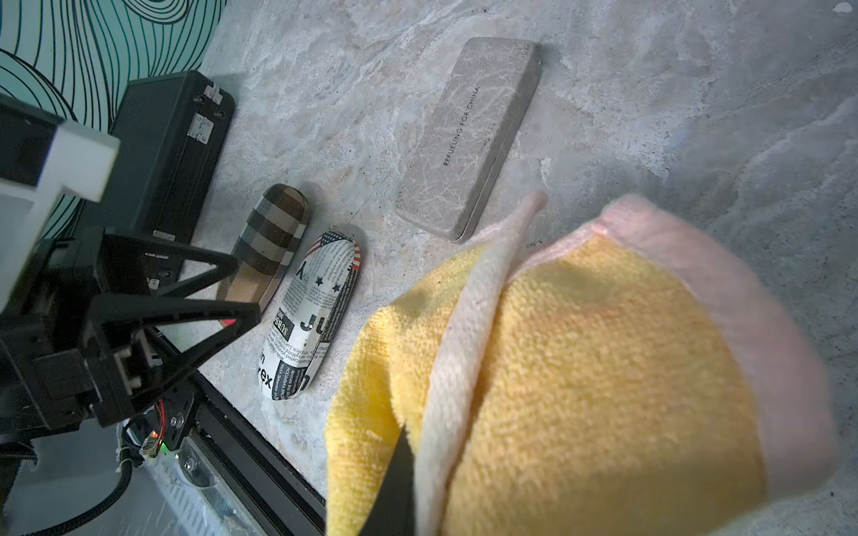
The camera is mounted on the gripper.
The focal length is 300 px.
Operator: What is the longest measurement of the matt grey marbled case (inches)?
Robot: 6.5
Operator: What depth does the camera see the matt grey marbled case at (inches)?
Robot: 9.8
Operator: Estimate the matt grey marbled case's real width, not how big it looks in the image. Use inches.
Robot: 2.8
